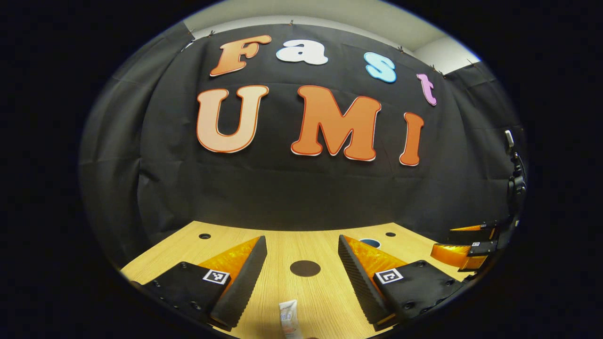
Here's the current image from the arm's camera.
point [247, 115]/point [391, 167] farther from lens: Point [391, 167]
depth of point [250, 205]: 55 cm
depth of point [174, 180]: 49 cm
point [391, 167] → point [364, 136] length: 20 cm
